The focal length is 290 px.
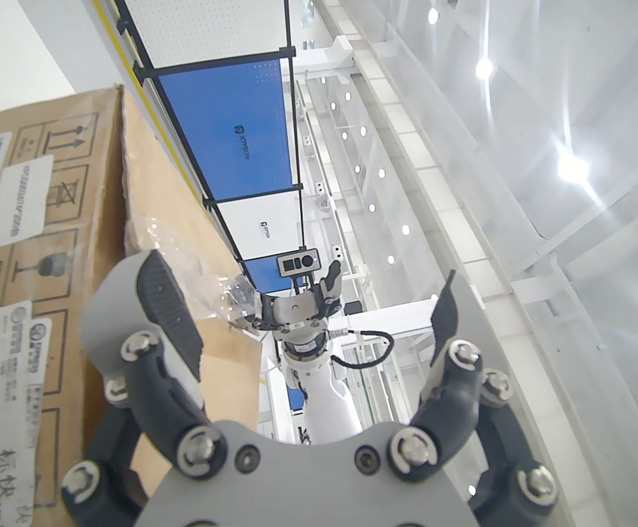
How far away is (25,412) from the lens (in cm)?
9.4

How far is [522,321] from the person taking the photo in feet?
14.977

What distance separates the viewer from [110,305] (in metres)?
0.079

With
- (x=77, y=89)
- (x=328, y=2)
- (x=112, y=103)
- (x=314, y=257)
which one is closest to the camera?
(x=112, y=103)

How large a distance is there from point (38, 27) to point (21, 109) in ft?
5.357

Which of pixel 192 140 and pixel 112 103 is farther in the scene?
pixel 192 140

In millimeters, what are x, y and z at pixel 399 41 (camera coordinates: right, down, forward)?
(1616, -4450, 5512)

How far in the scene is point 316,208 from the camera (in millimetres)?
6814

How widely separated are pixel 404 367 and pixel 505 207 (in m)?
4.168

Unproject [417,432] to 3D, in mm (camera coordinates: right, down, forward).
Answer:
(21, 37, 62)

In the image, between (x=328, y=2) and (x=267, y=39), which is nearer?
(x=267, y=39)

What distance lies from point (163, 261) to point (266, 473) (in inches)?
2.97

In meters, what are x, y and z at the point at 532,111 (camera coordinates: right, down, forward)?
(2.906, -2.075, 3.762)

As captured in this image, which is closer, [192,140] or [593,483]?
[192,140]

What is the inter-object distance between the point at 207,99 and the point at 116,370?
266.6cm

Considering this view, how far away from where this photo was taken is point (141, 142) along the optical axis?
172mm

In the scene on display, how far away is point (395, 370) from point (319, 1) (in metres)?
9.285

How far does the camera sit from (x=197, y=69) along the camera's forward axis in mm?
2001

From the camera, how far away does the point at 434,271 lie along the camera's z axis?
5.909m

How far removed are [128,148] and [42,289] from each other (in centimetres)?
8.6

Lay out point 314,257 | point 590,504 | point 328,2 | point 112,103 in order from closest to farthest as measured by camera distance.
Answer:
point 112,103 < point 314,257 < point 590,504 < point 328,2

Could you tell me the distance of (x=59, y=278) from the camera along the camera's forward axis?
112 millimetres

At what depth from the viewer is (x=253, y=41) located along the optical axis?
191.1 centimetres
